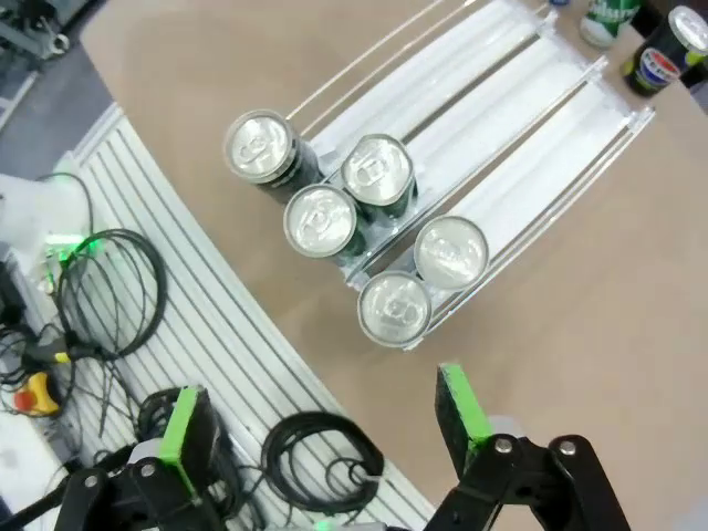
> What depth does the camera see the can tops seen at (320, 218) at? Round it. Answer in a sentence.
The can tops seen at (320, 218) have a depth from the camera of 27 centimeters.
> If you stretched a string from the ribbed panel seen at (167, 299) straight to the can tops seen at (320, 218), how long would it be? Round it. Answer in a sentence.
The direct distance between the ribbed panel seen at (167, 299) and the can tops seen at (320, 218) works out to 43 centimeters.
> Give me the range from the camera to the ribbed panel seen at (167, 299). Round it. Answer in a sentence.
The range from the camera to the ribbed panel seen at (167, 299) is 60 centimeters.
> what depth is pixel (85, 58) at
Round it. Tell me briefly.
The camera is separated from pixel (85, 58) by 150 centimeters.
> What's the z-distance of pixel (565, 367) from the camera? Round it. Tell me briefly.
In camera coordinates, pixel (565, 367) has a depth of 38 centimeters.
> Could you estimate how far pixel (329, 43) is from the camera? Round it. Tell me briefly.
Pixel (329, 43) lies at roughly 42 centimeters from the camera.
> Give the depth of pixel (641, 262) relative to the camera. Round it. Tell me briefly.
Looking through the camera, pixel (641, 262) is about 37 centimeters away.
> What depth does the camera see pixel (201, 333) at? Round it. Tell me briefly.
Pixel (201, 333) is at a depth of 59 centimeters.
